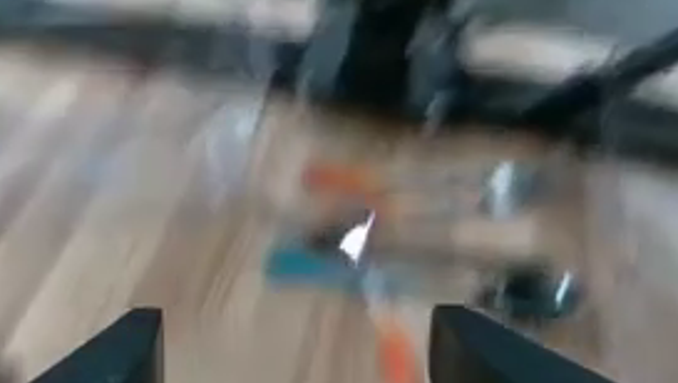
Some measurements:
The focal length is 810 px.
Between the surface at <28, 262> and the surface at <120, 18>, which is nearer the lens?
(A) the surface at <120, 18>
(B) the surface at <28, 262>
B
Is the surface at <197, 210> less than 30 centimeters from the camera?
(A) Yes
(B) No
B
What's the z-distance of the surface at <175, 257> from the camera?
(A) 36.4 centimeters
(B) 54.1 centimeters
B
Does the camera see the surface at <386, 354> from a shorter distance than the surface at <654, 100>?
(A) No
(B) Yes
B
